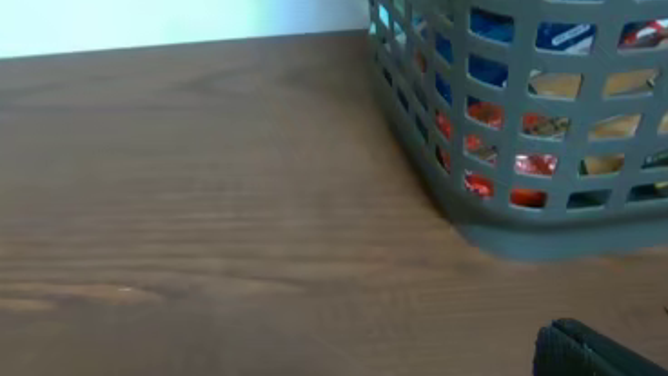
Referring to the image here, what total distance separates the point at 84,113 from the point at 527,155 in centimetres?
36.3

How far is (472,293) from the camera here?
33.5 cm

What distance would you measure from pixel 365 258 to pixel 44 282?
188mm

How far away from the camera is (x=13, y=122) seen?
1.540ft

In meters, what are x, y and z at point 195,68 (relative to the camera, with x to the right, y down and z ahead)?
(-0.135, -0.116, 0.553)

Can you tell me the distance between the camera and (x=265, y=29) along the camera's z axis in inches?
23.82

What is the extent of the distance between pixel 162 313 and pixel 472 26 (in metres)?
0.213

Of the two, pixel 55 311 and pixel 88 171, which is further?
pixel 88 171

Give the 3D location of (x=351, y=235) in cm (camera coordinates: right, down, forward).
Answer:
(0.9, 2.8, 36.9)

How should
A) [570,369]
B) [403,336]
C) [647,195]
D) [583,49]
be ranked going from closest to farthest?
[570,369] < [583,49] < [403,336] < [647,195]

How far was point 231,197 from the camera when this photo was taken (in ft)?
1.298

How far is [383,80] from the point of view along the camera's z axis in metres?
0.450

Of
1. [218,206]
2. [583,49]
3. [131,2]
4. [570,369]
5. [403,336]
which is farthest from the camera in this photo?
[131,2]

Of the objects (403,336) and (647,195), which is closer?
(403,336)

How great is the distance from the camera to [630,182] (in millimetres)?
322

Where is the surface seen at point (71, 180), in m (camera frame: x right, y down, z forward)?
(-0.190, -0.005, 0.407)

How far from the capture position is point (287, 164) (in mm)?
428

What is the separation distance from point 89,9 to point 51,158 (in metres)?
0.208

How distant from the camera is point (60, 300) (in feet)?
1.045

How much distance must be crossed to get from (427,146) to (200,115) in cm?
20.7

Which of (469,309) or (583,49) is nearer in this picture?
(583,49)

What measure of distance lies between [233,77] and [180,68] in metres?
0.058

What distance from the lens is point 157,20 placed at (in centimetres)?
57.8
